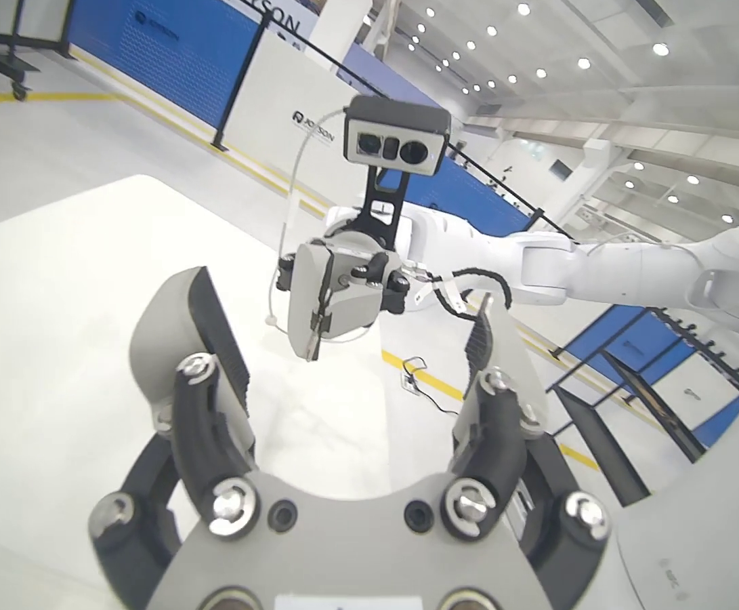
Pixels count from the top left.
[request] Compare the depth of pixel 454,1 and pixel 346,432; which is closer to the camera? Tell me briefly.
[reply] In the depth comparison of pixel 454,1 and pixel 346,432, the closer one is pixel 346,432.
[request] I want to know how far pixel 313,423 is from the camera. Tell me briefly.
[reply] From where the picture was taken, pixel 313,423 is about 0.44 m away.
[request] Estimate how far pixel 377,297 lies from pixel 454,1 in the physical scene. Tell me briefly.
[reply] Between pixel 454,1 and pixel 377,297, the distance is 6.34 m.
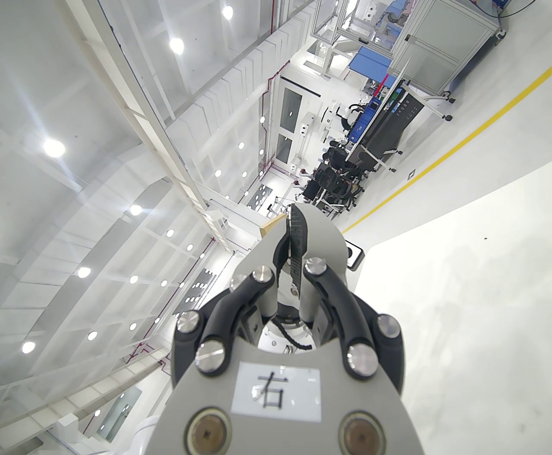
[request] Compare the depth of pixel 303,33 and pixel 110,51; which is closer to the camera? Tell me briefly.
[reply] In the depth comparison of pixel 303,33 and pixel 110,51, the closer one is pixel 110,51.
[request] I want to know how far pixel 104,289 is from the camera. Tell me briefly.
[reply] From where the picture was taken, pixel 104,289 is about 4.36 m away.
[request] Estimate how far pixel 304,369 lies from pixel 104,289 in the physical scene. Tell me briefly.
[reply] Between pixel 104,289 and pixel 304,369, the distance is 6.05 m.
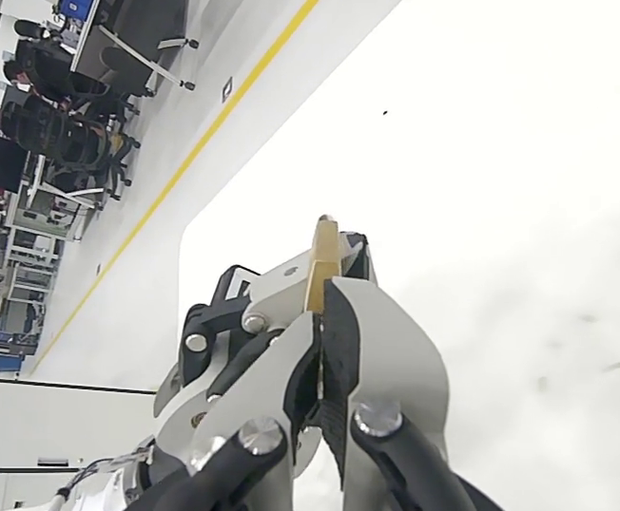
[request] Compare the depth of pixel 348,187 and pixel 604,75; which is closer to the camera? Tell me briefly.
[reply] In the depth comparison of pixel 348,187 and pixel 604,75, the closer one is pixel 604,75.
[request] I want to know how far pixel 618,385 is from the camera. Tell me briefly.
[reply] From where the picture was taken, pixel 618,385 is about 0.21 m away.
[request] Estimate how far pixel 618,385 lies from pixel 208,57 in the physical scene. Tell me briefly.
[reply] Between pixel 208,57 and pixel 618,385, the distance is 3.26 m.
